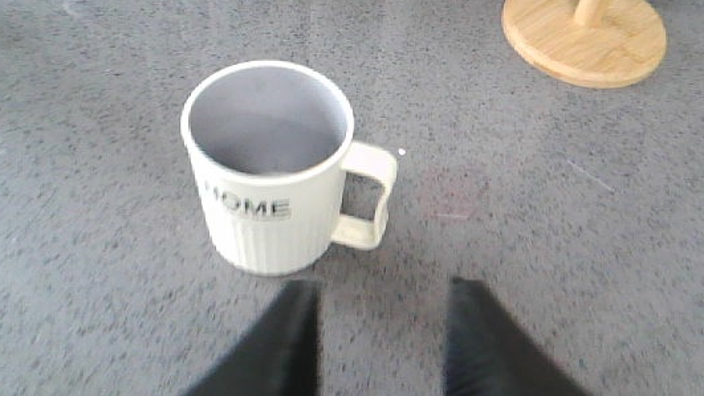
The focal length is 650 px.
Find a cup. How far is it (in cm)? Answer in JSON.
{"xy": [273, 187], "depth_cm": 29.9}
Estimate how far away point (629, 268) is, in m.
0.40
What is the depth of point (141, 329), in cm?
34.5
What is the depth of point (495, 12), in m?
0.54
